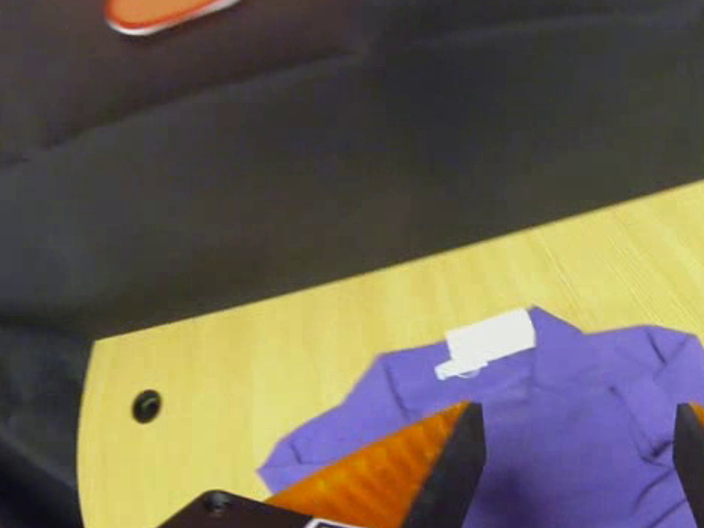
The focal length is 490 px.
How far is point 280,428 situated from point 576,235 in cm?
46.3

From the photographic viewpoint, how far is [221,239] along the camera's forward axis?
1.880 feet

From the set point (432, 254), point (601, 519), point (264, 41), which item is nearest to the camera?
point (601, 519)

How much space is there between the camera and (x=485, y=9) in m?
0.34

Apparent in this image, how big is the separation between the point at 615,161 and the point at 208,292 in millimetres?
569

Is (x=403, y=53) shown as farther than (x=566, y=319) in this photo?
No

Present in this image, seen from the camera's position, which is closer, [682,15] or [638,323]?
[682,15]

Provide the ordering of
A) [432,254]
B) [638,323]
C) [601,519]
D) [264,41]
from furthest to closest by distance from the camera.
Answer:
[432,254]
[638,323]
[264,41]
[601,519]

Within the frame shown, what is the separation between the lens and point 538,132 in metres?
0.46

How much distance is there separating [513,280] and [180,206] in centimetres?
40.8

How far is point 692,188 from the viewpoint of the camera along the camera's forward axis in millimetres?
557

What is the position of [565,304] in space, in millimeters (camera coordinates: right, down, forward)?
(239, 56, 510)

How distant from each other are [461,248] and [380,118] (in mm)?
261

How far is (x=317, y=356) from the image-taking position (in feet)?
1.95

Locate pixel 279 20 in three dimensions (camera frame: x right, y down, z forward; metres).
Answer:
(-0.080, -0.214, 0.354)

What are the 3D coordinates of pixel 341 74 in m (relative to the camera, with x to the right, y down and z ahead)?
(-0.021, -0.181, 0.400)

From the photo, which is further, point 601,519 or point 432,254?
point 432,254

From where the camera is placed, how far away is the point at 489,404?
1.451ft

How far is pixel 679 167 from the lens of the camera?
517 mm

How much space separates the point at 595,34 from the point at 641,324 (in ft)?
1.12

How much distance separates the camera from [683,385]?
35.4 centimetres

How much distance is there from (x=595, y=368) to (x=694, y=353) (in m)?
0.10

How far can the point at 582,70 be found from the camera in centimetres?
38.9
